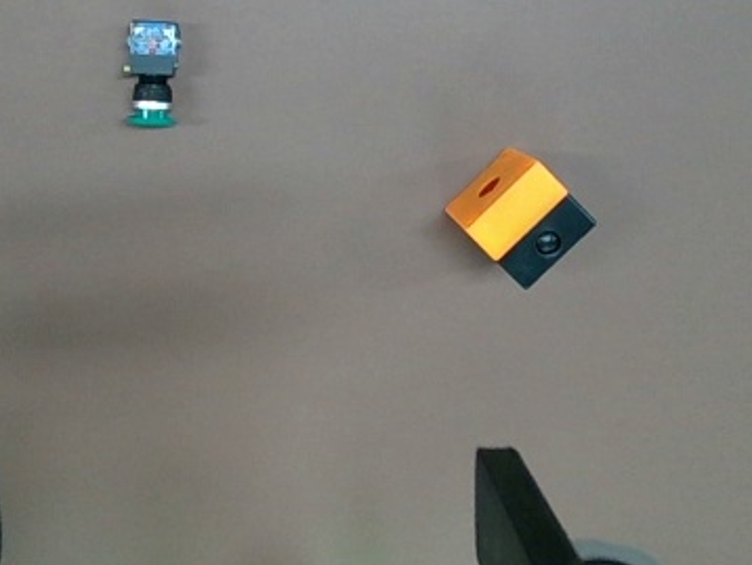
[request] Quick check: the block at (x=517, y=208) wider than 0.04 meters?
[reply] Yes.
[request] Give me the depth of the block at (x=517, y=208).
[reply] Approx. 57.7 centimeters.
